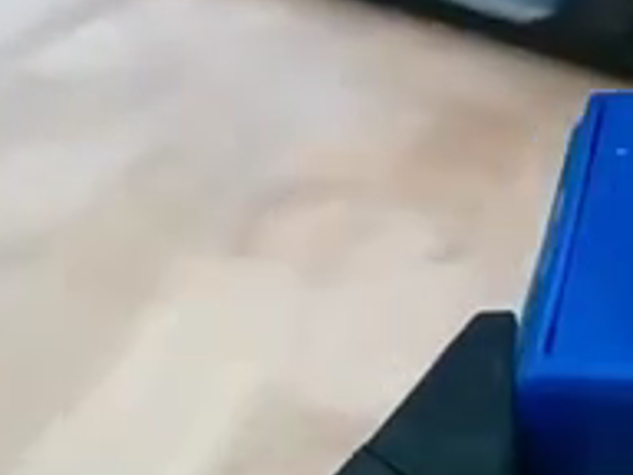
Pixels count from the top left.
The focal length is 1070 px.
Prompt: Is point column 60, row 473 farther from the camera than point column 361, row 84?
Response: Nope.

Prompt: Is point column 601, row 430 farther from the camera than point column 64, row 100?
Response: Nope.

Prompt: Is point column 397, row 212 farther from the camera than point column 90, row 301?
Response: Yep.

